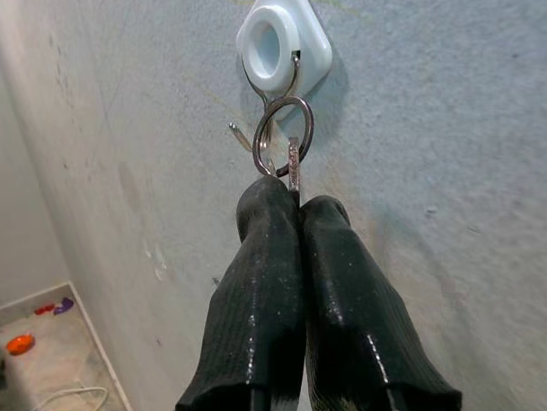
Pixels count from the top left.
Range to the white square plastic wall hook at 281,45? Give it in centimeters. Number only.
13.3
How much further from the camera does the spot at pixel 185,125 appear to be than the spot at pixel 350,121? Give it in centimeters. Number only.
10.4
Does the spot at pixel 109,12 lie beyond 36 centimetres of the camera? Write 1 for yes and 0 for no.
0
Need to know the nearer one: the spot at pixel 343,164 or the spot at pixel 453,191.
spot at pixel 453,191
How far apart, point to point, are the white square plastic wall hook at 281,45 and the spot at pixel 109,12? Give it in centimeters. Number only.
21.6
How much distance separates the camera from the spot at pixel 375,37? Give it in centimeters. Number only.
11.0
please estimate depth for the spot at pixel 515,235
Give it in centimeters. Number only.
9.5
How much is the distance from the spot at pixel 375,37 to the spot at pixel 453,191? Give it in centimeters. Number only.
5.2
